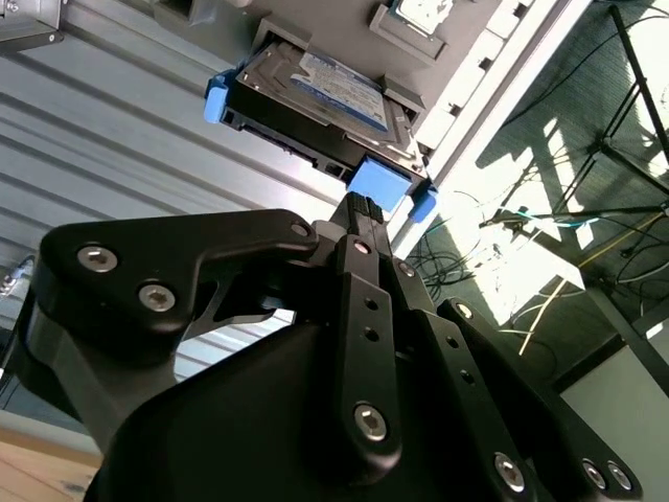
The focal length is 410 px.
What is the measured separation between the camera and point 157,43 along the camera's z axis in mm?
315

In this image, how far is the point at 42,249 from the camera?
0.07 meters

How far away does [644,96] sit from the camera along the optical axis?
0.95 m

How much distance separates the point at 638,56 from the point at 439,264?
78.3 cm

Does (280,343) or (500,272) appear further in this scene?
(500,272)

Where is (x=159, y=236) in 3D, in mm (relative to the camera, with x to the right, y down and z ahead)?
(-36, -3, 85)

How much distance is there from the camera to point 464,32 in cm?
29.5

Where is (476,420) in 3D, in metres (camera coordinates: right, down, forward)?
(0.026, 0.031, 0.074)

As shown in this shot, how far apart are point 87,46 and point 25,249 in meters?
0.23

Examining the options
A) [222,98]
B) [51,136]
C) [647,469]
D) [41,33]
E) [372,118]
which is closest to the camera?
[222,98]

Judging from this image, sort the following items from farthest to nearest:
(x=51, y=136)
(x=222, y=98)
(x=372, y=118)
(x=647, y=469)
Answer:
(x=647, y=469)
(x=51, y=136)
(x=372, y=118)
(x=222, y=98)

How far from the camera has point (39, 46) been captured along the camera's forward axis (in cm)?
29.1

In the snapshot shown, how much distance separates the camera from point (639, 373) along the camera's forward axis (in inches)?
56.30

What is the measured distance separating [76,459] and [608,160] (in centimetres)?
156.9

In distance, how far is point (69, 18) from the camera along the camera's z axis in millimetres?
307

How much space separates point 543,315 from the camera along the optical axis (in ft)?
4.93

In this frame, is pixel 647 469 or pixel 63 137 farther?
pixel 647 469

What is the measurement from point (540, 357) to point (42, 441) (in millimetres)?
1629

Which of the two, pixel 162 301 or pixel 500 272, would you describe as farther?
pixel 500 272

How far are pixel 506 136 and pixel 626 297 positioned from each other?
2.507 ft

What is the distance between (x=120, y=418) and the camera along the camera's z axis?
63 millimetres

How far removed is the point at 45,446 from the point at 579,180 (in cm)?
154.7

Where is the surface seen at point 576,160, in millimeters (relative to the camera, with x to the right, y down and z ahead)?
(717, -261, 1208)
